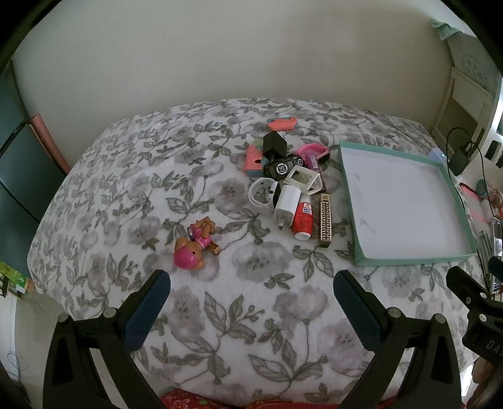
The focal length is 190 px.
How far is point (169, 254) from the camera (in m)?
0.272
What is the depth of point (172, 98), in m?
0.582
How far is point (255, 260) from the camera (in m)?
0.256
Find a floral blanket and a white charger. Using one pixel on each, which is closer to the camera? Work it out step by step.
Floral blanket: pixel (255, 325), depth ≈ 20.8 cm
White charger: pixel (285, 209), depth ≈ 24.6 cm
Comparison: 20.8 < 24.6
Closer: floral blanket
